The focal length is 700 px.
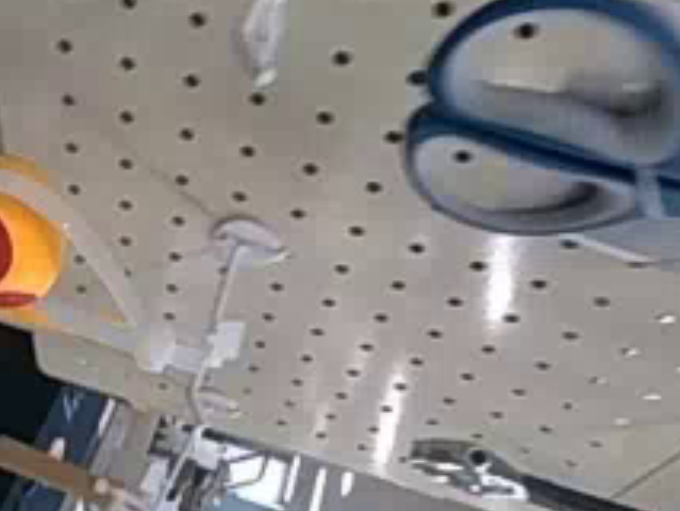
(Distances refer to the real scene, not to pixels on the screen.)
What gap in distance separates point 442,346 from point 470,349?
0.015 meters

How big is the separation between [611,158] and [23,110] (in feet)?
0.846

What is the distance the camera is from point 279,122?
294 mm

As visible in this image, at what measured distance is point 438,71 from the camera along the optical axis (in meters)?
0.168

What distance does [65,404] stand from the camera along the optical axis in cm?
162.5

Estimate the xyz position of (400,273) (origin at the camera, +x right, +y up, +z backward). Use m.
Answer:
(0.028, -0.009, -0.349)

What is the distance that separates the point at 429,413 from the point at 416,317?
93 mm

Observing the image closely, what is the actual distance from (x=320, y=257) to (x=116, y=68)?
0.135 m

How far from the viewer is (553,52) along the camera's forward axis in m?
0.176

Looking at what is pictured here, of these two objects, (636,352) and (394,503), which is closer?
(636,352)

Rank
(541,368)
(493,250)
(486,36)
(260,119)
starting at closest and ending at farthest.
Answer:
(486,36)
(260,119)
(493,250)
(541,368)

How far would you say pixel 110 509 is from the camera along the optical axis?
16.20 inches

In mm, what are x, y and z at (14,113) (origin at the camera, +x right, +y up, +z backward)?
(-157, 69, -315)

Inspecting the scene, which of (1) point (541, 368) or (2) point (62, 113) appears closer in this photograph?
(2) point (62, 113)

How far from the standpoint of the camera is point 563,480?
18.45 inches

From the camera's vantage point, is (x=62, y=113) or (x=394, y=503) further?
(x=394, y=503)

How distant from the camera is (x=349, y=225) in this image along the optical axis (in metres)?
0.332

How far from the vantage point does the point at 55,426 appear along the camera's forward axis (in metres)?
1.588

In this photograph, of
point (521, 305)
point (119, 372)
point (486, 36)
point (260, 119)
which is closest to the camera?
point (486, 36)

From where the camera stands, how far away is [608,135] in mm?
172

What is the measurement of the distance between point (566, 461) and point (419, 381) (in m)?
0.110

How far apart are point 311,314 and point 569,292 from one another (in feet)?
0.425

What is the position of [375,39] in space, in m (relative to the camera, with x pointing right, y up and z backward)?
(0.012, 0.079, -0.260)
